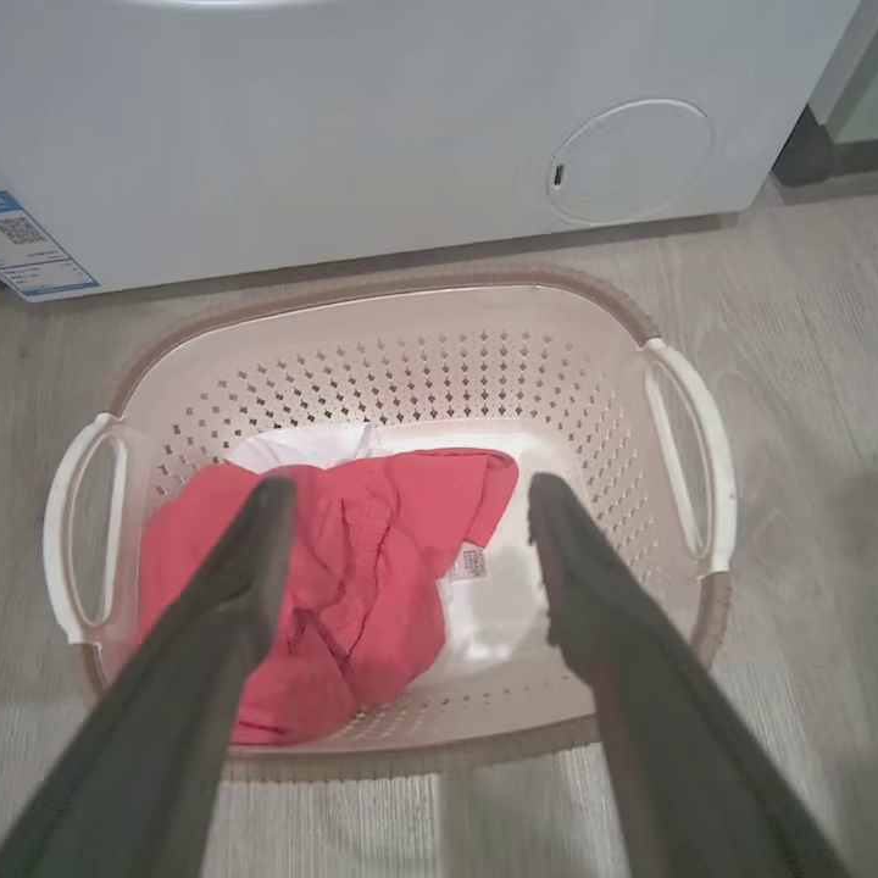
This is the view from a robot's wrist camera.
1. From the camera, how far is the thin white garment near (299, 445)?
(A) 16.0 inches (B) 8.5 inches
A
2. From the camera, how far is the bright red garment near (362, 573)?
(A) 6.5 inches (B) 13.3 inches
B
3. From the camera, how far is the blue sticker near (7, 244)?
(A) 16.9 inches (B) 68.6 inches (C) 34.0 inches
A
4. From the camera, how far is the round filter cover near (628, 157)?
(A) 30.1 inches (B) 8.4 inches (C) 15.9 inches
C
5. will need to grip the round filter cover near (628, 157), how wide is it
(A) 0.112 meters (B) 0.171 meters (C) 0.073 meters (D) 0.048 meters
A
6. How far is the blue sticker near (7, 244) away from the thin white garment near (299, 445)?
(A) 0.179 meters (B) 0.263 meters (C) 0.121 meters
B
